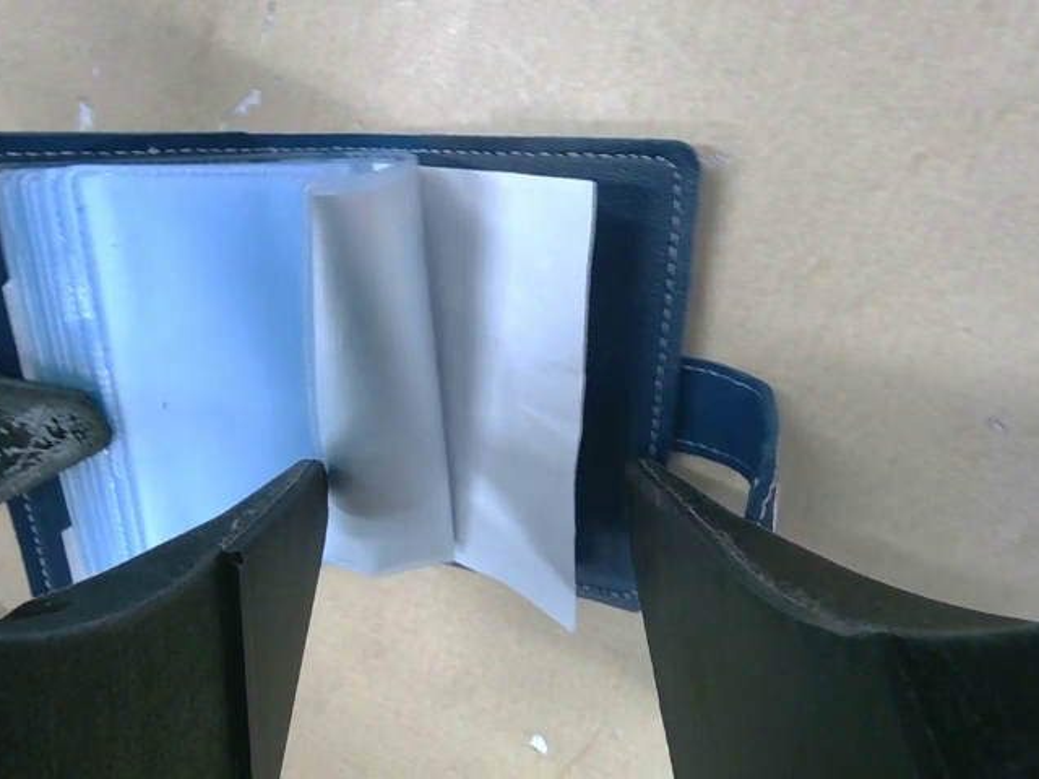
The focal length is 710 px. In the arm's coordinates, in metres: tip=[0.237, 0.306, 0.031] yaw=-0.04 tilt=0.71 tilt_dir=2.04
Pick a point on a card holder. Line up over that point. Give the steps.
Card holder: at (60, 169)
Where the gripper would land: (475, 472)
Gap right in the image ≈ -0.067 m
Gap up in the image ≈ 0.061 m
Image right, in the arm's axes = (cos(yaw), sin(yaw)) = (cos(-0.04), sin(-0.04)) = (0.999, -0.040)
Image up, in the arm's axes = (-sin(yaw), cos(yaw)) = (0.040, 0.999)
Move = gap right × image right + gap up × image up = -0.067 × (0.999, -0.040) + 0.061 × (0.040, 0.999) = (-0.064, 0.064) m
Target = tip + move = (0.237, 0.306) + (-0.064, 0.064) = (0.173, 0.370) m
Length of the move = √((-0.064)² + 0.064²) = 0.091 m
Lined up before the move (within 0.02 m)? 0.091 ≥ 0.02, so no
